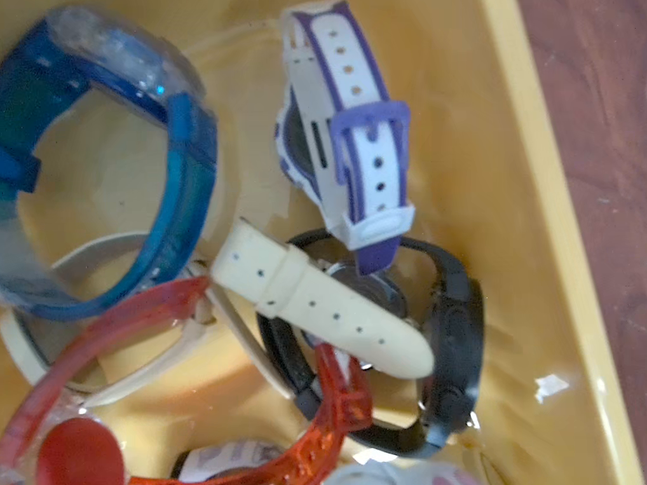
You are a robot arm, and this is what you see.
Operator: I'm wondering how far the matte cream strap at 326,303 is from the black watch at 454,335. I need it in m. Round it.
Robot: 0.04 metres
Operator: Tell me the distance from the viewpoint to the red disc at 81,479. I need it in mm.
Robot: 117 millimetres
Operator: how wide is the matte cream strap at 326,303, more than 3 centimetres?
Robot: no
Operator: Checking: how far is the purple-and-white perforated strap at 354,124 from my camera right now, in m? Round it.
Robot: 0.10 metres
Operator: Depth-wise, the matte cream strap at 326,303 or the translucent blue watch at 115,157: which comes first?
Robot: the matte cream strap
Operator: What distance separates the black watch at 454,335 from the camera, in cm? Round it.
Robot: 12 centimetres
